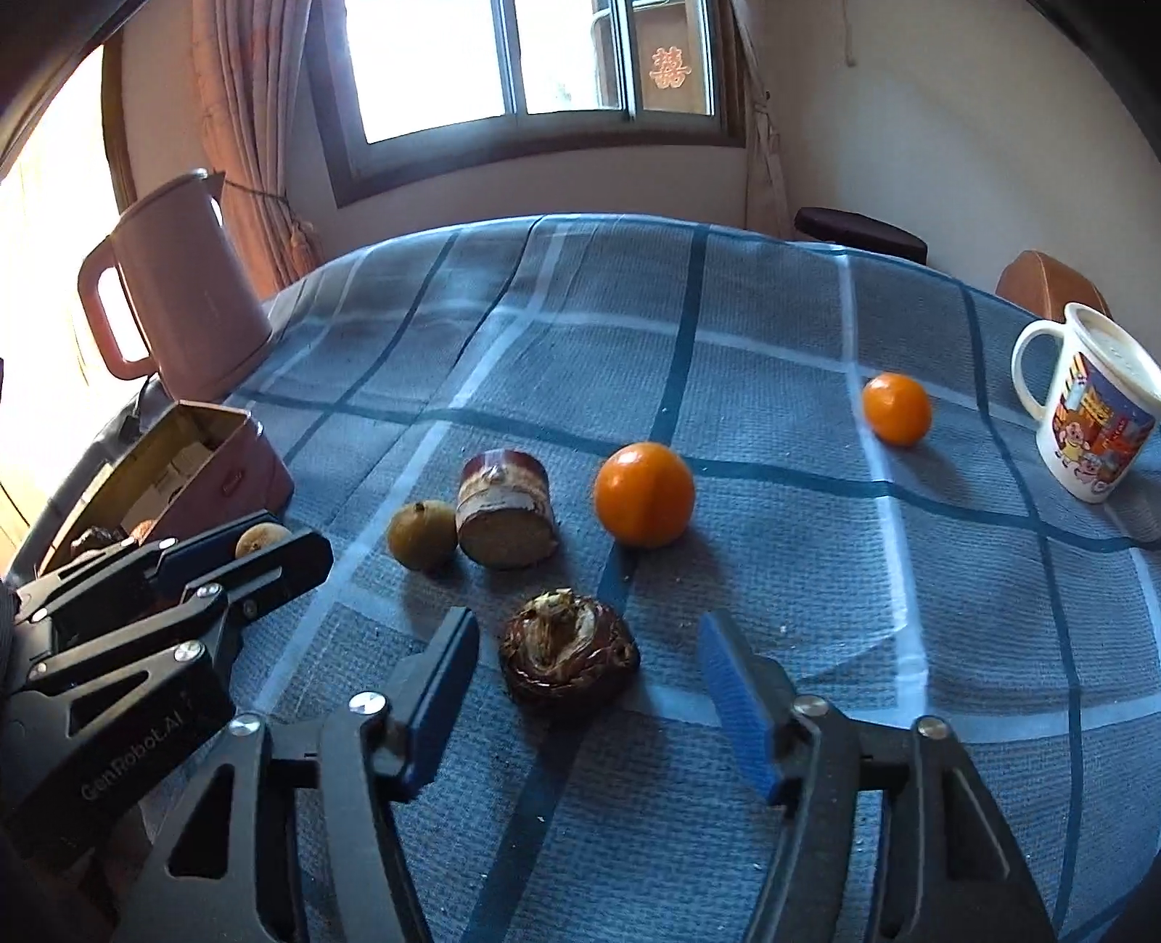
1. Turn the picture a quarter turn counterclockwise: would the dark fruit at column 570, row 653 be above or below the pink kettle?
above
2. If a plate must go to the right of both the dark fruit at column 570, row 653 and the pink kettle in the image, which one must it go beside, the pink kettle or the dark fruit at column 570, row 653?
the dark fruit
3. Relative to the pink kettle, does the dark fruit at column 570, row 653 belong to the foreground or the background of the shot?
the foreground
